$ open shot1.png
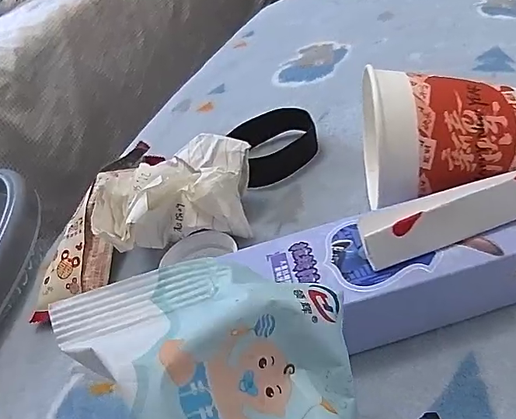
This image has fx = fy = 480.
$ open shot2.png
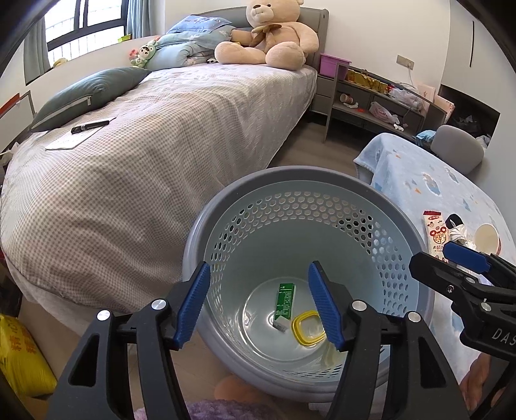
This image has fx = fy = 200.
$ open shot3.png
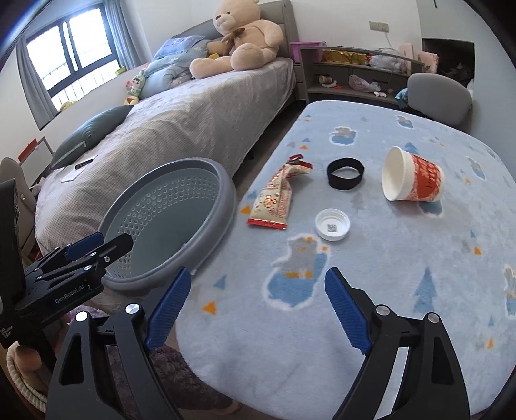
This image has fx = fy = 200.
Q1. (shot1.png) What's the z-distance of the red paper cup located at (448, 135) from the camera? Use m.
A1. 0.186 m or so.

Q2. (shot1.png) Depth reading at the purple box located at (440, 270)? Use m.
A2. Roughly 0.157 m.

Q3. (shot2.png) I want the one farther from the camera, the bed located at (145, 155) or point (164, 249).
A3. Point (164, 249) is deeper.

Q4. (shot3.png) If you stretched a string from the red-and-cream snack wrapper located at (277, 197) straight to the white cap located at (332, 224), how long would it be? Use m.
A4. Straight line: 0.075 m.

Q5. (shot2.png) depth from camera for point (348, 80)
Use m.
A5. Estimated at 1.233 m.

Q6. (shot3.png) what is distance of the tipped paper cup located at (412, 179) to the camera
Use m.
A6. Roughly 0.178 m.

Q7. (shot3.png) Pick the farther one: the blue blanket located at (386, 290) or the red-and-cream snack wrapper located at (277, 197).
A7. Probably the red-and-cream snack wrapper.

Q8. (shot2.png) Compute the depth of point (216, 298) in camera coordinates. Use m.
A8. Approximately 0.199 m.

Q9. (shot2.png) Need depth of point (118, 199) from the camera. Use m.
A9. 0.246 m, roughly.

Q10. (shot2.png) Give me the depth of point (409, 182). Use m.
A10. Point (409, 182) sits about 0.310 m away.

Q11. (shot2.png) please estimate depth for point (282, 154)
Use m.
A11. Somewhere near 1.133 m.

